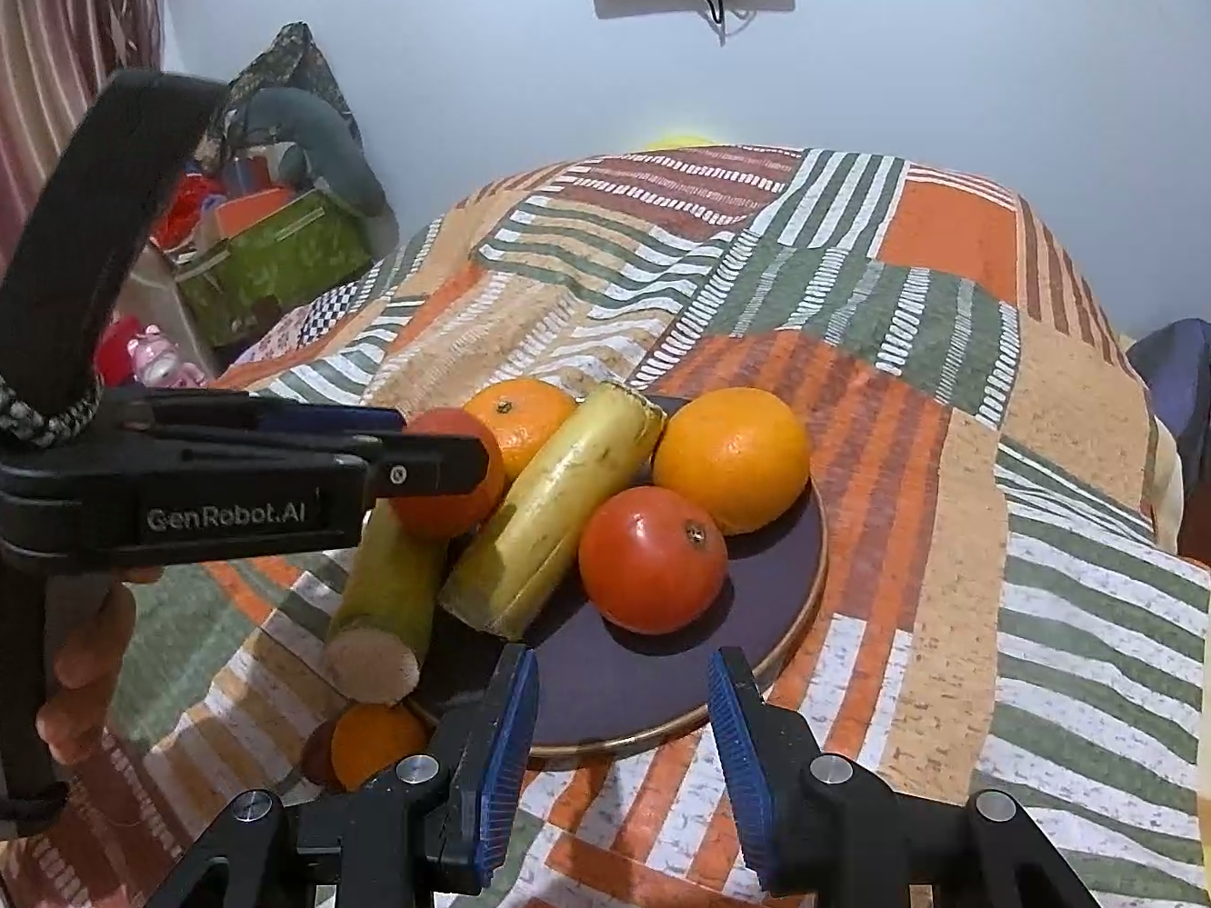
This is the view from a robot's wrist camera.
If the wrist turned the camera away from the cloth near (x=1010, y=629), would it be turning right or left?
Left

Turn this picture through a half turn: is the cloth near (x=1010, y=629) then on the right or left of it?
Left

